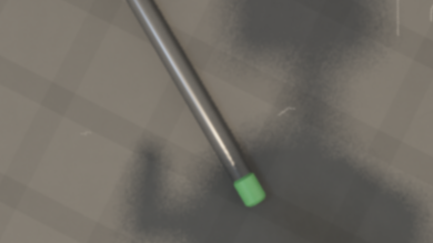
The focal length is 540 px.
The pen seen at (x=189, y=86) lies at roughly 19.5 cm from the camera.
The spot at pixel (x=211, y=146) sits 19.7 cm from the camera.
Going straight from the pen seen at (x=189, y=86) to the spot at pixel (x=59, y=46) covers 5.3 cm.
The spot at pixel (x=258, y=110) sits 20.3 cm from the camera.
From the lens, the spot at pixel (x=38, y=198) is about 20.3 cm away.
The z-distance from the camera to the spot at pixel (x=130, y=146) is 20.3 cm.
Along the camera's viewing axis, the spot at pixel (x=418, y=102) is 20.2 cm out.
